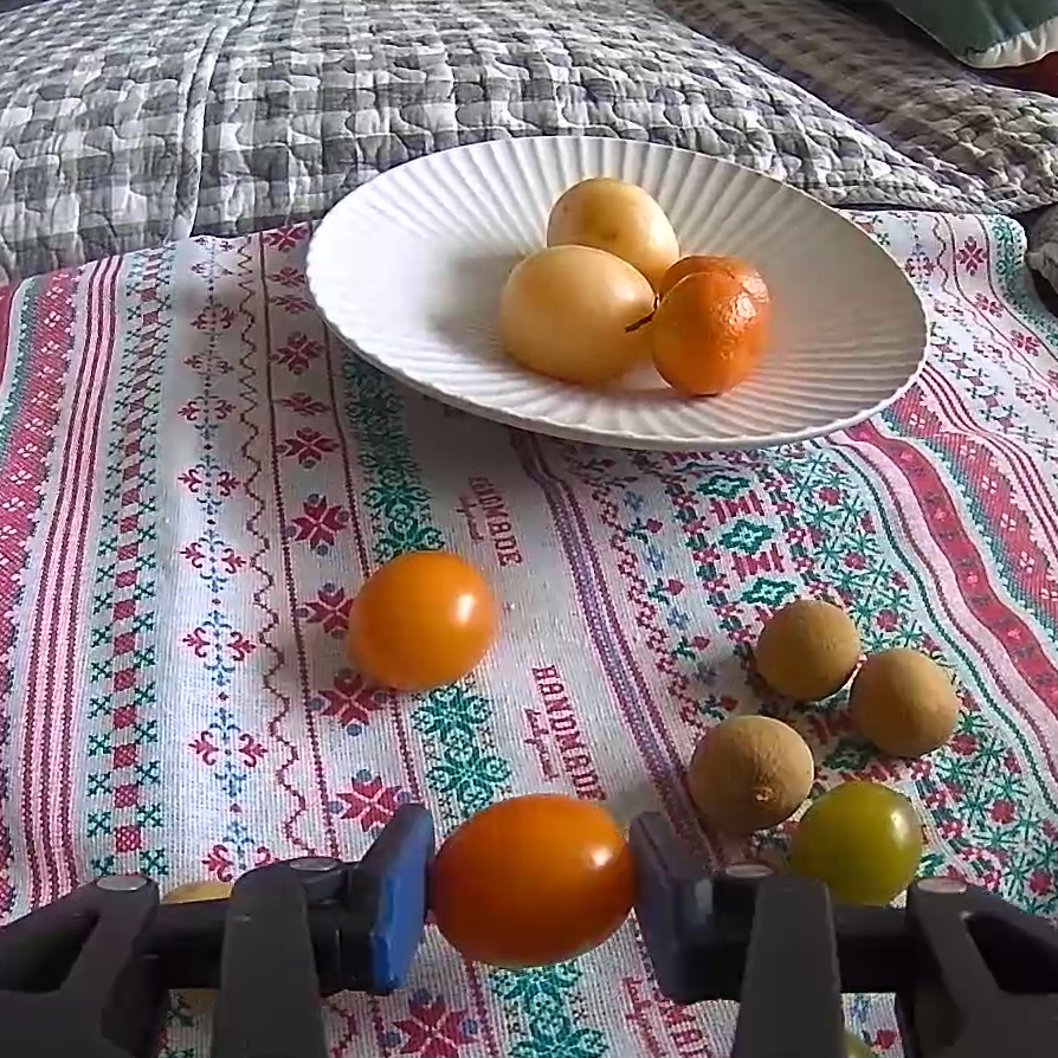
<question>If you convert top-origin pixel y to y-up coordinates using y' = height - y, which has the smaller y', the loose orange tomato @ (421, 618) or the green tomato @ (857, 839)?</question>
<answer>The green tomato.</answer>
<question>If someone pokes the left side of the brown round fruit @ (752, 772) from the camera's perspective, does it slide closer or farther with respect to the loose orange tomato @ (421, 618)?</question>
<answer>Farther.</answer>
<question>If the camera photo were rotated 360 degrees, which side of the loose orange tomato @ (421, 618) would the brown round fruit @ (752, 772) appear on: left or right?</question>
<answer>Right.</answer>
